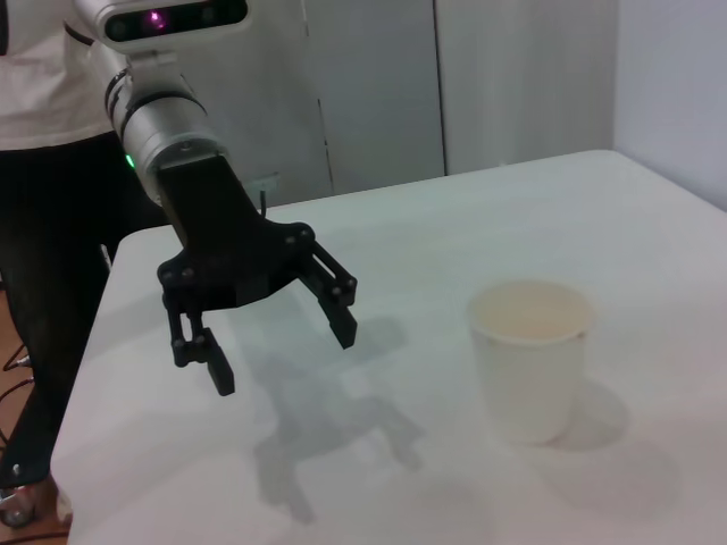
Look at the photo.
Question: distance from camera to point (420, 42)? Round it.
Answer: ~196 centimeters

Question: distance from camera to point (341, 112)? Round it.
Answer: ~205 centimeters

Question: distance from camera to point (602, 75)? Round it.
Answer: ~91 centimeters

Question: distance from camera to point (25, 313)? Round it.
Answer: ~148 centimeters

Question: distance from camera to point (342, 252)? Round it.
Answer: ~69 centimeters

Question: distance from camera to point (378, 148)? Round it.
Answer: ~211 centimeters

